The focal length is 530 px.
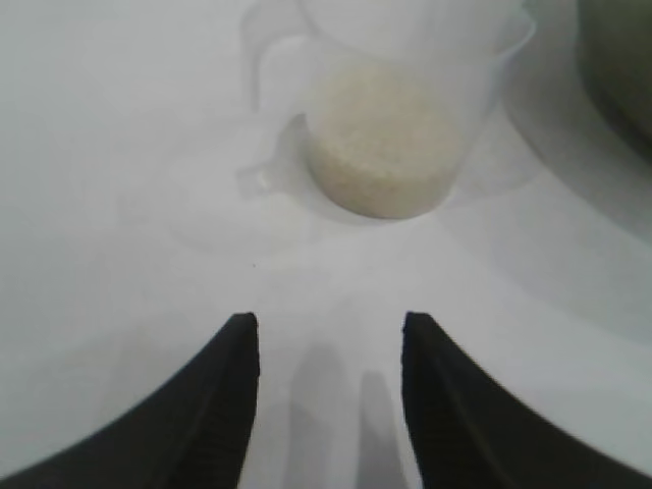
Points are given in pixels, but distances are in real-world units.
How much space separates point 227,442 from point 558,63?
249 mm

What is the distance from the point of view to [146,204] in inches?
7.67

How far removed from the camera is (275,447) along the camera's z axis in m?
0.147

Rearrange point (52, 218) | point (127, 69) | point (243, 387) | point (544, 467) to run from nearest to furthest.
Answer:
point (544, 467), point (243, 387), point (52, 218), point (127, 69)

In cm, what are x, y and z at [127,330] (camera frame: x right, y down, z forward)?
(-6.4, 3.1, 16.5)

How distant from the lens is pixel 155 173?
0.204 metres

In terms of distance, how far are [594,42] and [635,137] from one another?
0.140 feet

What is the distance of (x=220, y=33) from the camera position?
0.262 meters

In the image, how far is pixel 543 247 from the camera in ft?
0.642

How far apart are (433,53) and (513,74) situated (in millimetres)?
40

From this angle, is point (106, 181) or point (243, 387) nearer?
point (243, 387)

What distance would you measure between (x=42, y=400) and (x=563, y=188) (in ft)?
0.650

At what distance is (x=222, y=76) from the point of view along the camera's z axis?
0.792 ft

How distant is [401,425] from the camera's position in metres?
0.153

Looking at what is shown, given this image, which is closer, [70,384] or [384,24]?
[70,384]

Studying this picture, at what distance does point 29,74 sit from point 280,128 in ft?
0.374

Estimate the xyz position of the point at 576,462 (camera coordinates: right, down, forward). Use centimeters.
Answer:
(3.1, 2.9, 6.7)

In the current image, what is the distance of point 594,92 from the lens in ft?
0.776

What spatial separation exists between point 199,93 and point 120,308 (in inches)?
4.25

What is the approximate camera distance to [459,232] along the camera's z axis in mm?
197

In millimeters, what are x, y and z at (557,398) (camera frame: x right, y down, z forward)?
(69, 51, 161)

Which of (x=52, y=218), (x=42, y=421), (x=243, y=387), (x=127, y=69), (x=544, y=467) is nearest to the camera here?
(x=544, y=467)
